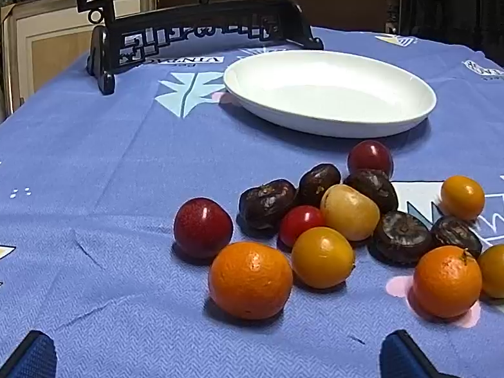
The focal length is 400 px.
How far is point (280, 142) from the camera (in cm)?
38.4
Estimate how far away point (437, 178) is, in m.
0.332
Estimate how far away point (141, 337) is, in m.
0.211
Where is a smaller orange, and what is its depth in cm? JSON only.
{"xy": [463, 198], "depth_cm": 26.8}
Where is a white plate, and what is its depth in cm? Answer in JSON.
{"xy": [320, 93], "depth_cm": 47.7}
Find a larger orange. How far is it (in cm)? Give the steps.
Pixel: (252, 276)
Endpoints: (210, 270), (290, 290)
Apparent span = √((290 - 210)² + (290 - 270)²) = 82 px
Physical span ≈ 4.4 cm
Distance from the camera = focal length × physical span / apparent span = 400 × 4.4 / 82 = 21.5 cm
